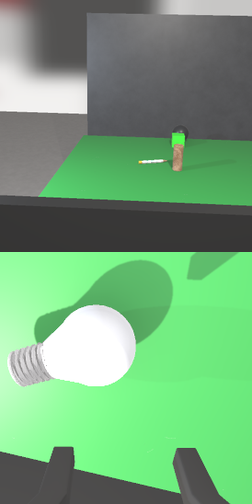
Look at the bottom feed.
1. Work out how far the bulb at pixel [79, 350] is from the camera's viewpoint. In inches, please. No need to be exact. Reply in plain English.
As far as I can tell, the bulb at pixel [79, 350] is 5 inches from the camera.
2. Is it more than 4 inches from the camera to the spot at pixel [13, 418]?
Yes
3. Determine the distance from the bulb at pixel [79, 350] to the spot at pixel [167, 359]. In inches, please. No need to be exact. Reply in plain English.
The vector from the bulb at pixel [79, 350] to the spot at pixel [167, 359] has a length of 3 inches.
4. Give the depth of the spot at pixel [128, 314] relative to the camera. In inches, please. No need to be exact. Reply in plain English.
The estimated depth of the spot at pixel [128, 314] from the camera is 7 inches.
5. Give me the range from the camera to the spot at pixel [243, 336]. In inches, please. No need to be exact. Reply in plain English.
The camera's distance to the spot at pixel [243, 336] comes out to 7 inches.
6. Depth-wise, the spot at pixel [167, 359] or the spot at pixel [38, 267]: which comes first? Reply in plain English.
Of the spot at pixel [167, 359] and the spot at pixel [38, 267], the one in front from the camera's view is the spot at pixel [38, 267].
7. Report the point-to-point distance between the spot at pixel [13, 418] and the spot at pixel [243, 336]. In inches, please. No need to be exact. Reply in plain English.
Taking depth into account, the spot at pixel [13, 418] and the spot at pixel [243, 336] are 8 inches apart.
